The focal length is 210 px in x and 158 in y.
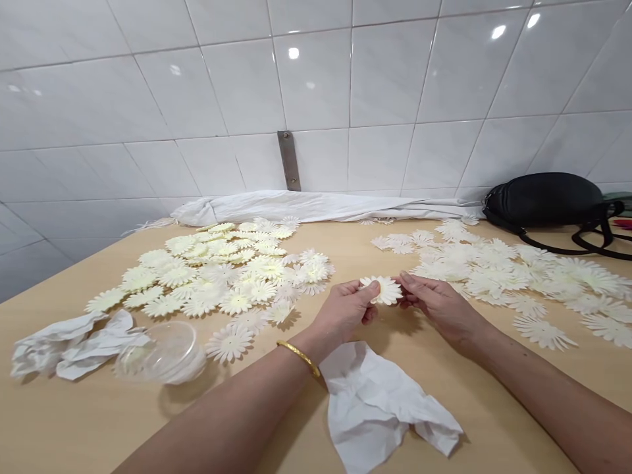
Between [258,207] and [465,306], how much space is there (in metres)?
0.526

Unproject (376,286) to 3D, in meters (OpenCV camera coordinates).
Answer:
(0.079, 0.086, 0.270)

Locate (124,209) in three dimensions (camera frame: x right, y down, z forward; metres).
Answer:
(-0.673, -0.128, 0.722)

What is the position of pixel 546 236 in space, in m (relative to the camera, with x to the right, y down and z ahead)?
(0.532, 0.000, 0.476)

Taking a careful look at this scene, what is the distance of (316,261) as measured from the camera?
411 millimetres

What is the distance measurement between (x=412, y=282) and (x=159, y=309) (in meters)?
0.378

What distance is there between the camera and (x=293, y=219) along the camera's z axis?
585 mm

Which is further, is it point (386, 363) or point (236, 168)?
point (236, 168)

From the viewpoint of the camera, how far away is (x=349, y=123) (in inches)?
18.94

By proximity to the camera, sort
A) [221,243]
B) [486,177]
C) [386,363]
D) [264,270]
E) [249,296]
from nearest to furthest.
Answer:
[386,363] → [249,296] → [264,270] → [221,243] → [486,177]

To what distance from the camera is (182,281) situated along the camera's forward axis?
363 millimetres

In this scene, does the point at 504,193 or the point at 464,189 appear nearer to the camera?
the point at 504,193

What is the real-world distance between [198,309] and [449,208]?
0.658 meters

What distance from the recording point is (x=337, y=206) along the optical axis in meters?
0.577

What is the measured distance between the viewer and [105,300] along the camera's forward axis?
0.347 meters

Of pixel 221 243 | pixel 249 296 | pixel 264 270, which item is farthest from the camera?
pixel 221 243

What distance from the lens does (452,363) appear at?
241mm

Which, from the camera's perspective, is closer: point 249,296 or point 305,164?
point 249,296

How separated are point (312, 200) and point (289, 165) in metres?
0.136

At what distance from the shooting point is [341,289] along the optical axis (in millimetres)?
263

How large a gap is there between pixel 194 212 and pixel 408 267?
0.581 metres

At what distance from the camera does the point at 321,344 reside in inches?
8.31

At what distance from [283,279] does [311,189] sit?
363mm
